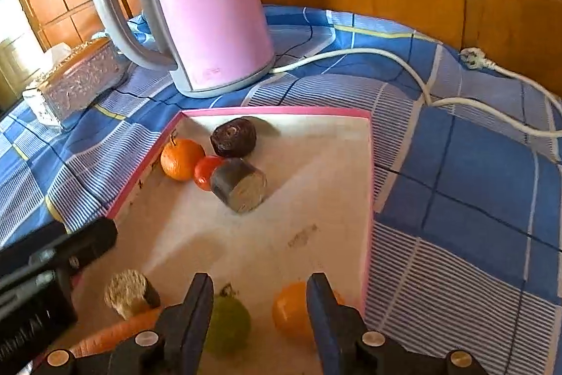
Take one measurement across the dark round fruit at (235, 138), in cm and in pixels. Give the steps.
Real span ≈ 3.9 cm
Opposite edges: (213, 146), (256, 132)
Span in the image = √((256 − 213)² + (146 − 132)²) = 45 px
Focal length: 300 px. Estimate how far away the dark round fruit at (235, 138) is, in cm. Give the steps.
Depth = focal length × real span ÷ span in the image = 300 × 3.9 ÷ 45 = 26.0 cm
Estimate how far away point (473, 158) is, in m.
0.216
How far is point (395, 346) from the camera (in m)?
0.070
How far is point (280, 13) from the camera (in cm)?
42.0
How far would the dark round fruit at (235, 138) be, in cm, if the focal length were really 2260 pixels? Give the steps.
Depth = focal length × real span ÷ span in the image = 2260 × 3.9 ÷ 45 = 195.9 cm
